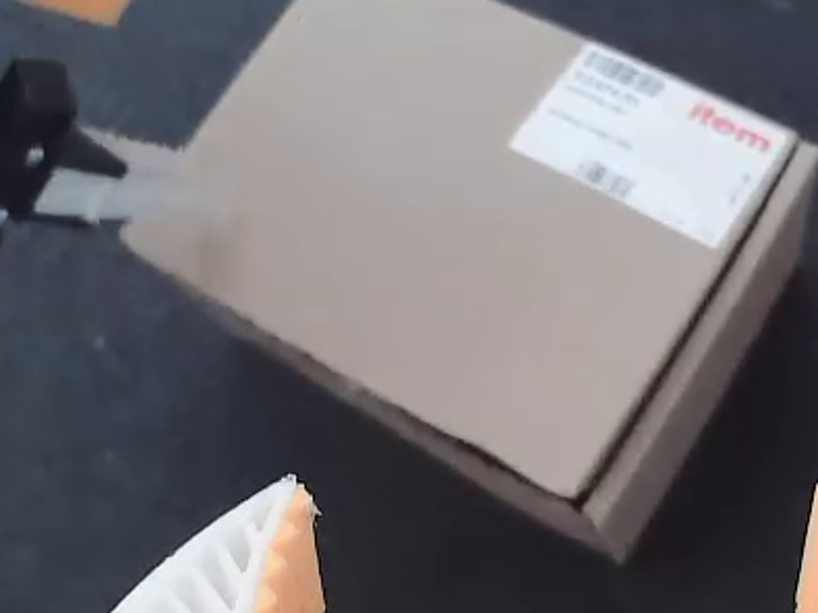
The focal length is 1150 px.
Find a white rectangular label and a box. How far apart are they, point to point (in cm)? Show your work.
White rectangular label: pixel (651, 141), depth ≈ 31.7 cm
Box: pixel (522, 243), depth ≈ 31.0 cm
Gap across the image ≈ 4.6 cm
Depth gap = 31.7 - 31.0 = 0.7 cm
Total distance = sqrt(gap across the image^2 + depth gap^2) = sqrt(4.6^2 + 0.7^2) = 4.7 cm
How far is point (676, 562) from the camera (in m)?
0.372
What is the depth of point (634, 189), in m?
0.312
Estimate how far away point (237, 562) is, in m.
0.128
